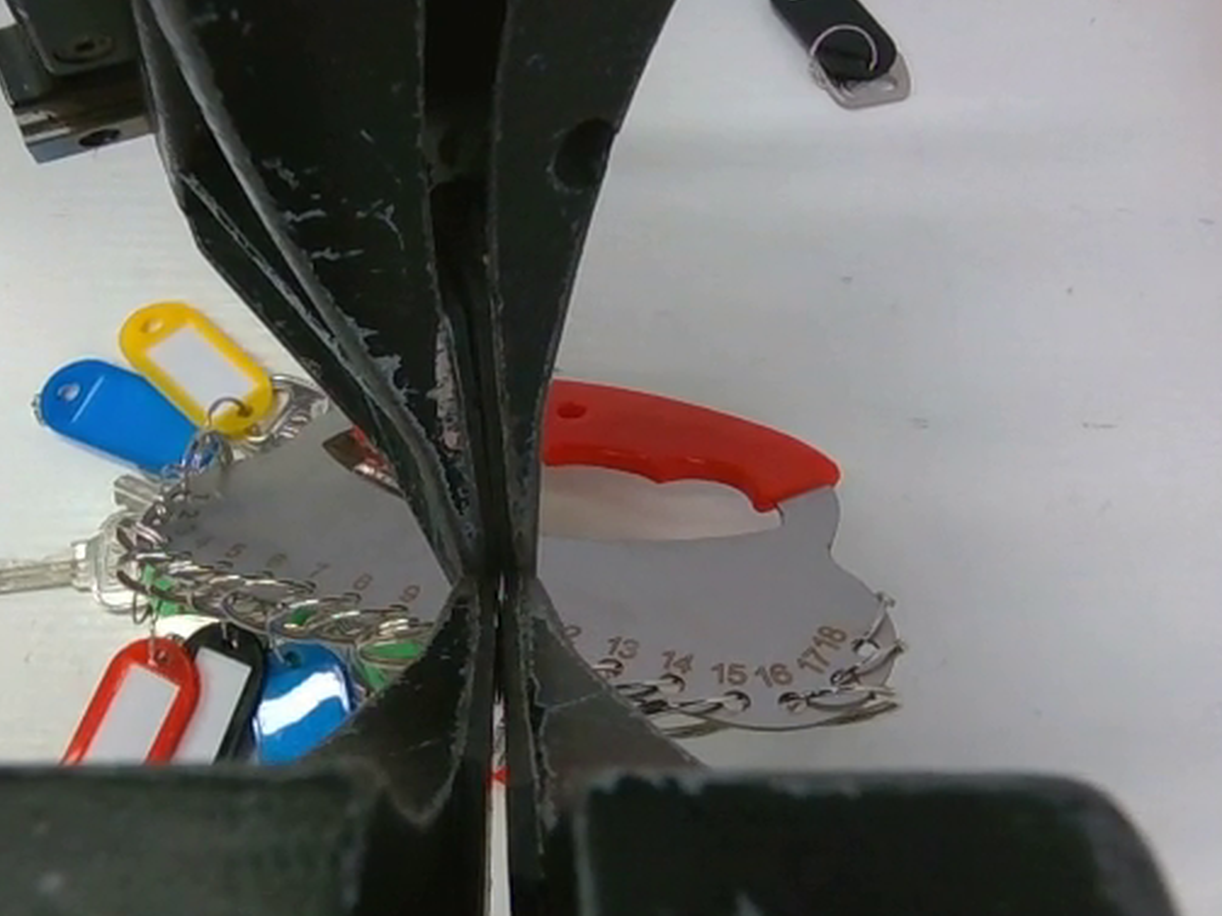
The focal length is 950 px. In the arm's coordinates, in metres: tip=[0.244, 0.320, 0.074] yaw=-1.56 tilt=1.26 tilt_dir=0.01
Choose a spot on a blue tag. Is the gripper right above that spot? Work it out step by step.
Blue tag: at (108, 409)
Where the gripper would land: (503, 593)
Offset right in the picture ≈ -0.098 m
Offset up in the picture ≈ 0.066 m
Picture right, in the arm's axes = (cos(yaw), sin(yaw)) = (cos(-1.56), sin(-1.56)) = (0.011, -1.000)
Picture up, in the arm's axes = (-sin(yaw), cos(yaw)) = (1.000, 0.011)
Move = offset right × picture right + offset up × picture up = -0.098 × (0.011, -1.000) + 0.066 × (1.000, 0.011) = (0.065, 0.099) m
Goal = tip + move = (0.244, 0.320) + (0.065, 0.099) = (0.309, 0.419) m
Distance to move = √(0.065² + 0.099²) = 0.118 m
Lined up (within 0.02 m)? 0.118 ≥ 0.02, so no
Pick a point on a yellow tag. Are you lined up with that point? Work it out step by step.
Yellow tag: at (171, 343)
Where the gripper would land: (503, 593)
Offset right in the picture ≈ -0.086 m
Offset up in the picture ≈ 0.086 m
Picture right, in the arm's axes = (cos(yaw), sin(yaw)) = (cos(-1.56), sin(-1.56)) = (0.011, -1.000)
Picture up, in the arm's axes = (-sin(yaw), cos(yaw)) = (1.000, 0.011)
Move = offset right × picture right + offset up × picture up = -0.086 × (0.011, -1.000) + 0.086 × (1.000, 0.011) = (0.085, 0.087) m
Goal = tip + move = (0.244, 0.320) + (0.085, 0.087) = (0.329, 0.407) m
Distance to move = √(0.085² + 0.087²) = 0.122 m
Lined up (within 0.02 m)? 0.122 ≥ 0.02, so no
